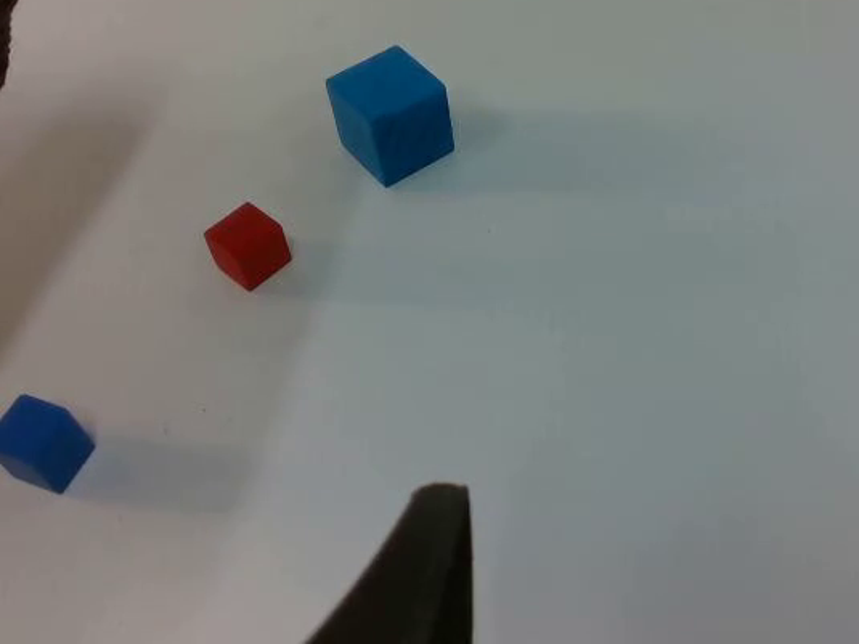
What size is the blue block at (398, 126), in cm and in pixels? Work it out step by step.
Physical size ≈ 6.6 cm
Endpoints: (366, 61), (420, 169)
Apparent size = √((420 - 366)² + (169 - 61)²) = 121 px
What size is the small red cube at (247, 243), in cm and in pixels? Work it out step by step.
Physical size ≈ 3.8 cm
Endpoints: (227, 215), (270, 275)
Apparent size = √((270 - 227)² + (275 - 215)²) = 74 px
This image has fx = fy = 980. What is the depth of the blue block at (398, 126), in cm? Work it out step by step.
Distance from the camera = focal length · physical size / apparent size = 980 · 6.6 / 121 = 53.5 cm
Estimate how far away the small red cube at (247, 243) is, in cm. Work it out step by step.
Distance from the camera = focal length · physical size / apparent size = 980 · 3.8 / 74 = 50.3 cm
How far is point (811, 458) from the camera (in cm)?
43.1
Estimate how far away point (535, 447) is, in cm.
44.3
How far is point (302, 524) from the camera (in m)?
0.425
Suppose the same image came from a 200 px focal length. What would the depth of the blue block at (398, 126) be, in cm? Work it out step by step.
Distance from the camera = focal length · physical size / apparent size = 200 · 6.6 / 121 = 10.9 cm
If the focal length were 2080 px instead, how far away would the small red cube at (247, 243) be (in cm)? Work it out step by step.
Distance from the camera = focal length · physical size / apparent size = 2080 · 3.8 / 74 = 106.8 cm
